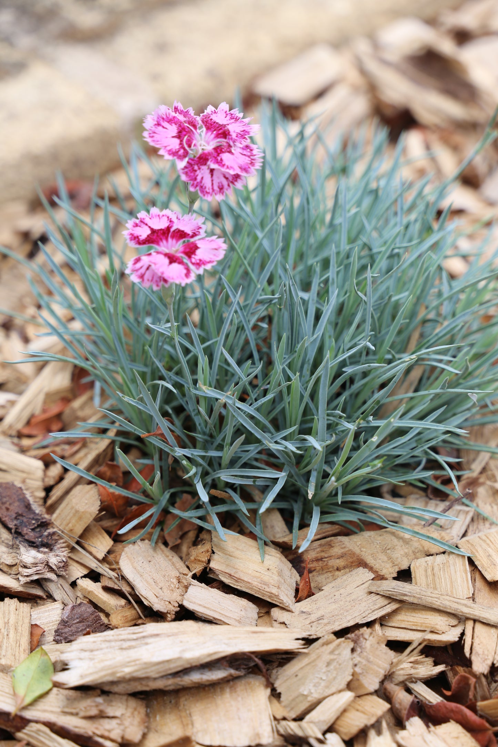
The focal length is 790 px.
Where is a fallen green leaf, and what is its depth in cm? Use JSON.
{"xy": [32, 678], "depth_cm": 28.1}
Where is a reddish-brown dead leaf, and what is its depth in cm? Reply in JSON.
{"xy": [460, 718], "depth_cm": 28.6}
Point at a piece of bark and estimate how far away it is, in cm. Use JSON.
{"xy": [163, 649], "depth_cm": 27.8}
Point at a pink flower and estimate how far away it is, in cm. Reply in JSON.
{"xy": [206, 146], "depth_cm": 28.5}
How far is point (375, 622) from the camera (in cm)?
31.3
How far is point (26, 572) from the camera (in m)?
0.316
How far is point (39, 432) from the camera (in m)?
0.385
